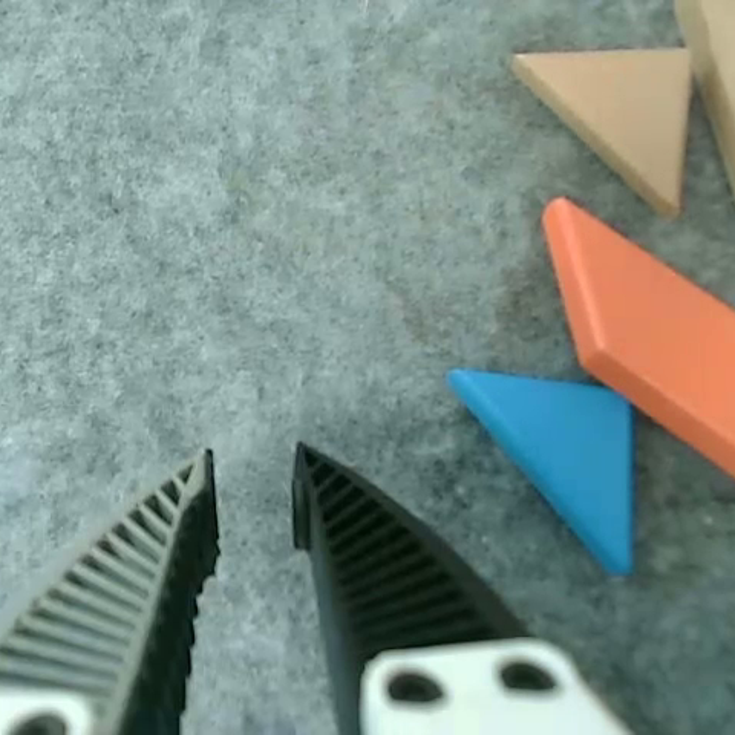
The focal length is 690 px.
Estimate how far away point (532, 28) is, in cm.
13.9
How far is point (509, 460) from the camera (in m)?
0.128
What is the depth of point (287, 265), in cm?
13.7
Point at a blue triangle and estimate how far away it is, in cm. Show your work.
Pixel: (567, 460)
Edge pixels: (531, 479), (625, 400)
Size in the image = sqrt((625 - 531)^2 + (479 - 400)^2) = 123 px
Physical size: about 2.2 cm
Distance = focal length * physical size / size in the image = 690 * 2.2 / 123 = 12.3 cm
